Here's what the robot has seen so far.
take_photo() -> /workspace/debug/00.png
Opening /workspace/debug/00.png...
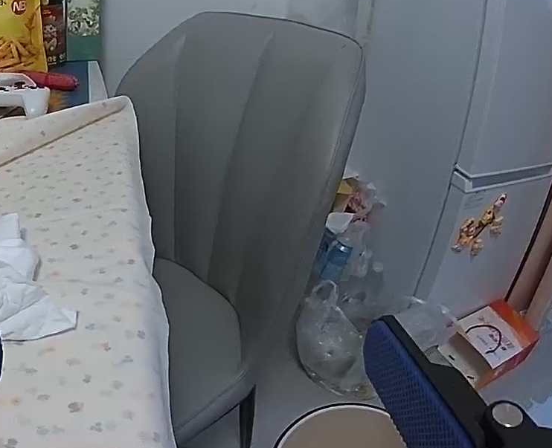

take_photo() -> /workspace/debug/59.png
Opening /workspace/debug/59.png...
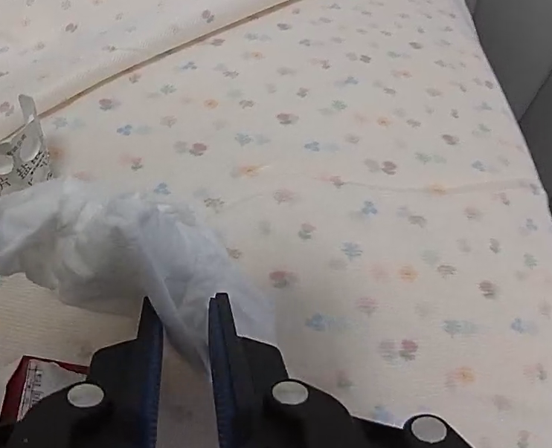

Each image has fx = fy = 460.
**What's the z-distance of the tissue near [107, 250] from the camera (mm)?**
~122 mm

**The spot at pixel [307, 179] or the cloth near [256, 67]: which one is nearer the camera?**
The spot at pixel [307, 179]

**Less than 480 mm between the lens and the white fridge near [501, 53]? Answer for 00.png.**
No

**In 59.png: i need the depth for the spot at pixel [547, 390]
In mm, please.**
~158 mm

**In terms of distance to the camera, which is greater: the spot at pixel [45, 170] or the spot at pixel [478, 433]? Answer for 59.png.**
The spot at pixel [45, 170]

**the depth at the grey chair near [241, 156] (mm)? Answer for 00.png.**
~726 mm

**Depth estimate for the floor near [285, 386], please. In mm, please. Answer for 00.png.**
~1162 mm

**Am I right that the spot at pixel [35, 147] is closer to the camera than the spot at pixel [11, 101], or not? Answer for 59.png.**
Yes

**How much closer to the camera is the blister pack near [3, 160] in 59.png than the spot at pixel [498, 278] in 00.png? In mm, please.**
1161 mm

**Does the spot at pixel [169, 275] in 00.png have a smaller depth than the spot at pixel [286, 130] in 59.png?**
No

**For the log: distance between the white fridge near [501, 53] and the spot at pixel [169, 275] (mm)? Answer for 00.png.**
~814 mm

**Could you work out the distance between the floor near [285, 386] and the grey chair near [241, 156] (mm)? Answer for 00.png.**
~697 mm

